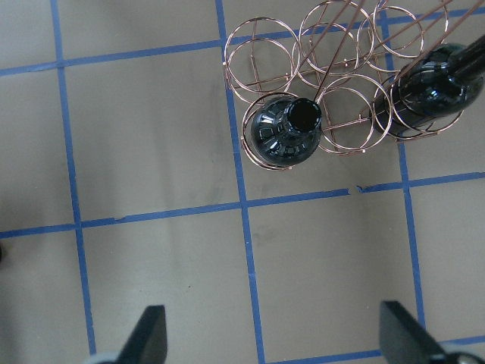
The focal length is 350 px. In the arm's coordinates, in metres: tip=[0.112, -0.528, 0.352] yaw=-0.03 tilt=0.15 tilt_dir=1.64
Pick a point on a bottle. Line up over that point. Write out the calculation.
Bottle: pixel (285, 127)
Going straight down, the gripper lands at: (257, 236)
Error right in the picture ≈ 0.020 m
Error up in the picture ≈ 0.108 m
Picture right, in the arm's axes = (cos(yaw), sin(yaw)) = (cos(-0.03), sin(-0.03)) = (1.000, -0.030)
Picture up, in the arm's axes = (-sin(yaw), cos(yaw)) = (0.030, 1.000)
Move = error right × picture right + error up × picture up = 0.020 × (1.000, -0.030) + 0.108 × (0.030, 1.000) = (0.023, 0.107) m
Target = tip + move = (0.112, -0.528) + (0.023, 0.107) = (0.135, -0.421) m
Distance to move = √(0.023² + 0.107²) = 0.109 m
Already lined up (within 0.02 m)? 0.109 ≥ 0.02, so no
